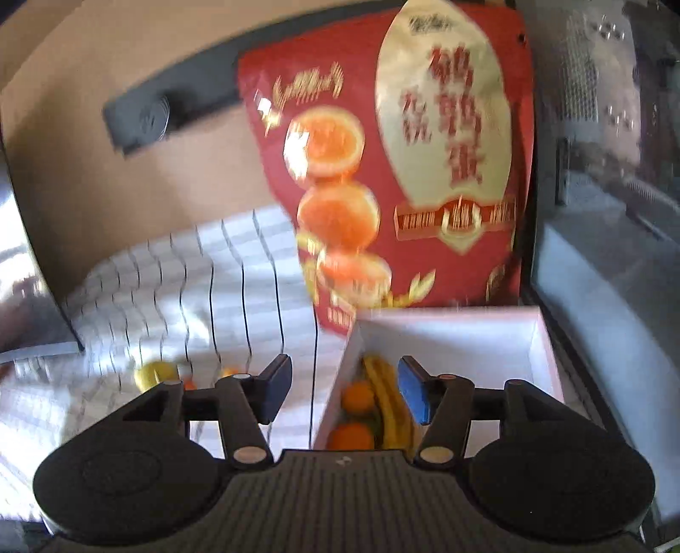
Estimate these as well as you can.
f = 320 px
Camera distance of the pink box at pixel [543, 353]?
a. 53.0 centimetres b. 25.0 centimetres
b.
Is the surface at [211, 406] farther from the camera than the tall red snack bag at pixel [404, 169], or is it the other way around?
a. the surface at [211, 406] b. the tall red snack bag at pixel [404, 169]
b.
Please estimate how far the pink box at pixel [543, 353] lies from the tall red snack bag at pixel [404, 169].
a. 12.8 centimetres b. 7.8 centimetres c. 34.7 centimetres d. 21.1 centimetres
d.
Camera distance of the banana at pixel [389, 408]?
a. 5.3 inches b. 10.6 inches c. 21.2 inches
b.
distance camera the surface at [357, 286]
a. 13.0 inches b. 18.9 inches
a.
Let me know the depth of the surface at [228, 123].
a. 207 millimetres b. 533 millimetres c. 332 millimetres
c.
